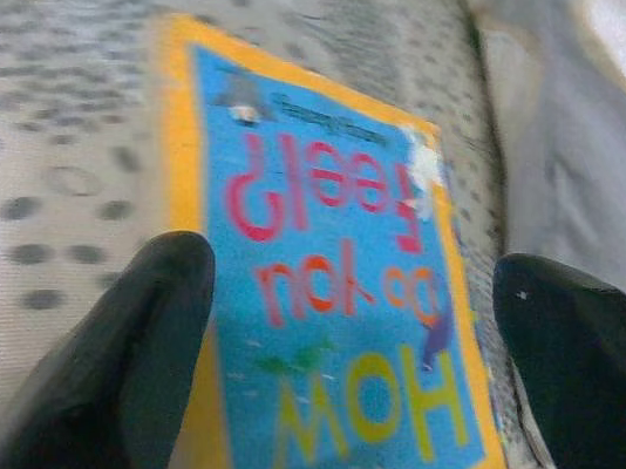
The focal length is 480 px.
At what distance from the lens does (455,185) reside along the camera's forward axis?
0.815 feet

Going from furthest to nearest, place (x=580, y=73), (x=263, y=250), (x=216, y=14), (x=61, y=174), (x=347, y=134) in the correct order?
(x=580, y=73), (x=347, y=134), (x=216, y=14), (x=263, y=250), (x=61, y=174)

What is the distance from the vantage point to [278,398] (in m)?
0.139

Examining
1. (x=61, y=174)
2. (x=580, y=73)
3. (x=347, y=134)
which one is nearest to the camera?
(x=61, y=174)

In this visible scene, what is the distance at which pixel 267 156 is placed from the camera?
16.4cm

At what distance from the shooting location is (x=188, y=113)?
0.150 metres

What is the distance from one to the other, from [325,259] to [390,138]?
8.0 cm

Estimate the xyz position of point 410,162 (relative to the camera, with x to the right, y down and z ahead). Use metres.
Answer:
(0.046, -0.034, 0.223)

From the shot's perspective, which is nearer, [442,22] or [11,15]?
[11,15]

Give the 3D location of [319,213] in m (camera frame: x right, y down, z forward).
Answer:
(0.002, -0.007, 0.171)

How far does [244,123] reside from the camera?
0.162m

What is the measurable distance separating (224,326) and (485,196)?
0.188 metres

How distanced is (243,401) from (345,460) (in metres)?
0.042

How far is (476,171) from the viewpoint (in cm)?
27.0

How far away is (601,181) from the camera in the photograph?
0.824 feet

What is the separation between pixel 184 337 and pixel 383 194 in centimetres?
13.1

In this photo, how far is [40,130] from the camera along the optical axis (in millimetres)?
126

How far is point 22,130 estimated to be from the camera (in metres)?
0.124

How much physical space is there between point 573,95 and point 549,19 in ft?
0.189

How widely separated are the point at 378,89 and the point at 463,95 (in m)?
0.087

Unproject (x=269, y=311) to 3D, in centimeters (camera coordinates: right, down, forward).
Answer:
(-1.3, 2.3, 14.5)

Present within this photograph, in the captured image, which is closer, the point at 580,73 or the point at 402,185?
the point at 402,185

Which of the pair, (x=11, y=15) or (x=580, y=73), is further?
(x=580, y=73)
